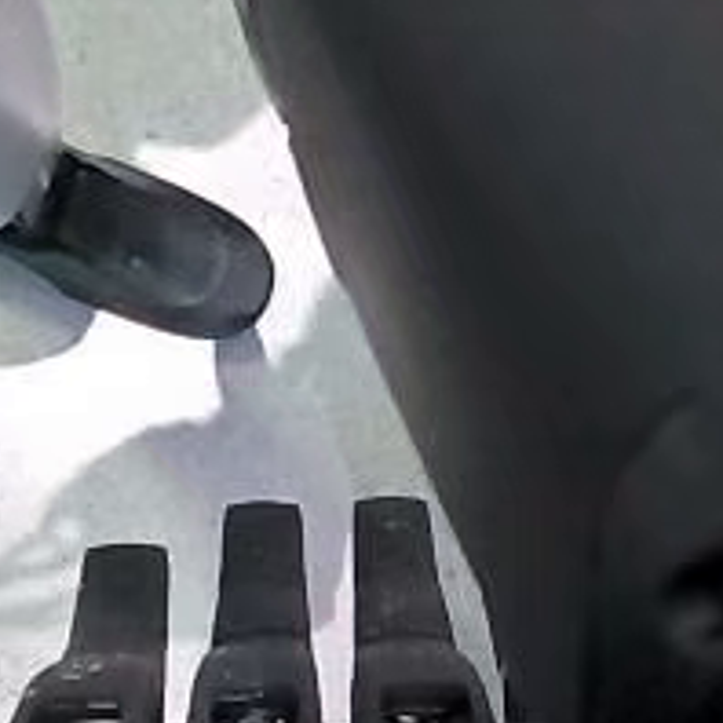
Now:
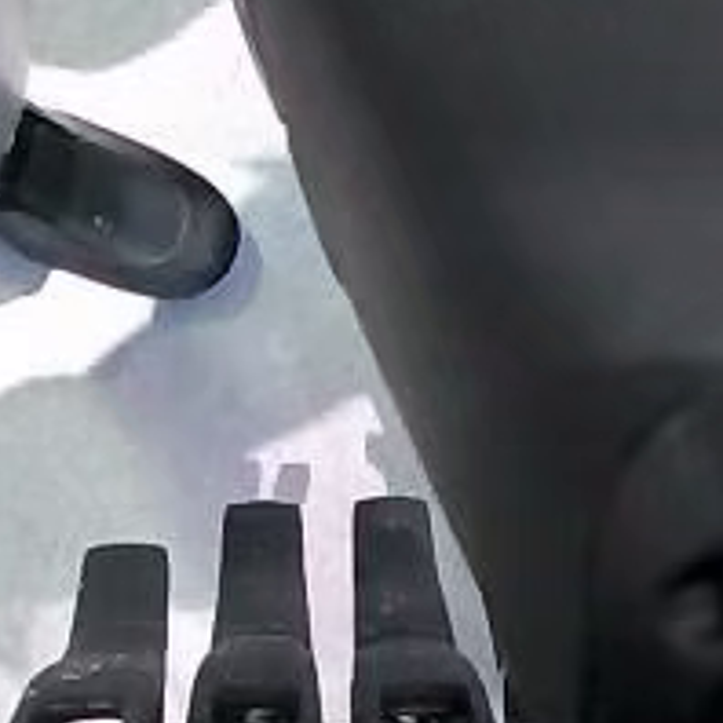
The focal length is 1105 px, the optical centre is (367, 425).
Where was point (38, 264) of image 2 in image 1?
[80, 304]
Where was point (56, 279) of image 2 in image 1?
[100, 320]
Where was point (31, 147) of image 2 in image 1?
[72, 192]
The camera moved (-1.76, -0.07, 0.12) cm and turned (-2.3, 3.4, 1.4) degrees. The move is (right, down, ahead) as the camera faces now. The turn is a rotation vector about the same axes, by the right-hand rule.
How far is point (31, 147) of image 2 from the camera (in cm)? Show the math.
In image 1: (72, 192)
Lens distortion: small
Corrected for the turn = (72, 192) rotated by (2.3, -3.4, -1.4) degrees = (-9, 149)
Shift in x = -9 - 31 = -40 px
Pixels from centre = -9 - 367 = -376 px
Depth = (focal length * move right - pixels from centre * move ahead) / shift = (1105 * (-1.76) - (-376) * 0.12) / (-40) = (-1944.8 - (-45.12)) / (-40) = -1899.68 / (-40) = 47.5 cm
